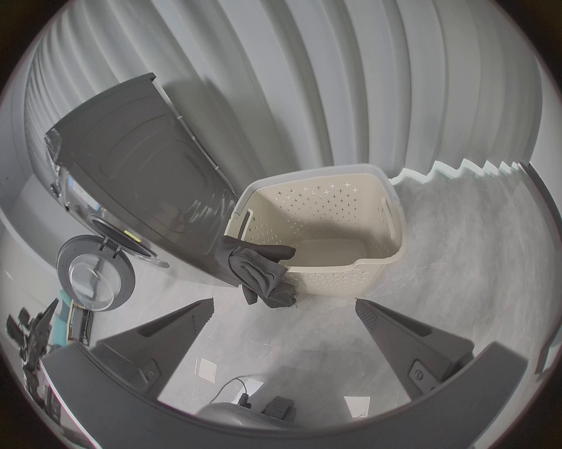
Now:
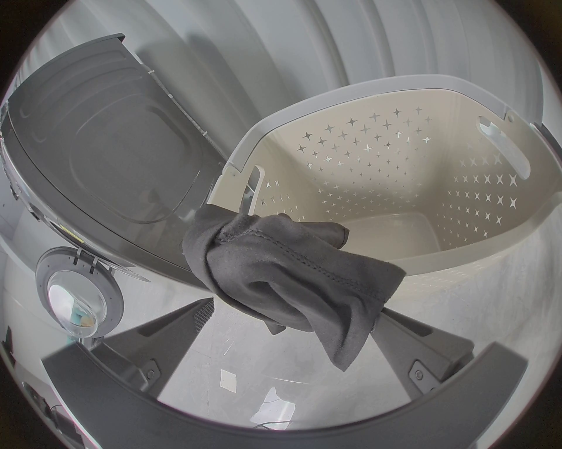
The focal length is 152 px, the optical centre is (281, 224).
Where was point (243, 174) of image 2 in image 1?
[241, 216]
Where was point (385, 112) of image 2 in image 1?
[325, 185]
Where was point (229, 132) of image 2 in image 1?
[234, 164]
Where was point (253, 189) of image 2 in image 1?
[245, 223]
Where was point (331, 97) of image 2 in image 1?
[293, 175]
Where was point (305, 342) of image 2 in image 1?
[270, 315]
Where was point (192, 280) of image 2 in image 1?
[204, 267]
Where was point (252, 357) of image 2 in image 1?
[234, 326]
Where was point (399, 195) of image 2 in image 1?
[341, 228]
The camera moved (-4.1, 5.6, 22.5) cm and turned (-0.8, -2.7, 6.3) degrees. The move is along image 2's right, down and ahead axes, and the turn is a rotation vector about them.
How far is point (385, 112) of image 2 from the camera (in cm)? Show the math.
Same point in image 1: (325, 185)
Lens distortion: too large to triangulate
Estimated depth ~ 18.5 cm
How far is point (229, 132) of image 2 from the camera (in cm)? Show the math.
Same point in image 1: (234, 164)
Lens distortion: too large to triangulate
Estimated depth ~ 51.4 cm
